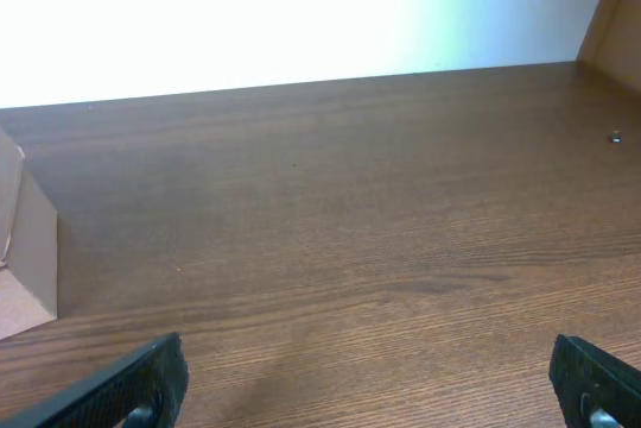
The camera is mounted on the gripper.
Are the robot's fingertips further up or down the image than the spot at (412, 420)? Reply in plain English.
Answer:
In the image, the robot's fingertips appear further up.
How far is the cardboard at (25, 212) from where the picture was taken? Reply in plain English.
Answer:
28.0 centimeters.
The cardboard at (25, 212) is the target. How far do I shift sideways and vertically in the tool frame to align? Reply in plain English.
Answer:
It's 25.6 centimeters left and 4.5 centimeters down in the gripper's frame.
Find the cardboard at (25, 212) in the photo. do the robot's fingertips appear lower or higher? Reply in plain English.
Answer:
The robot's fingertips are lower in the photo.
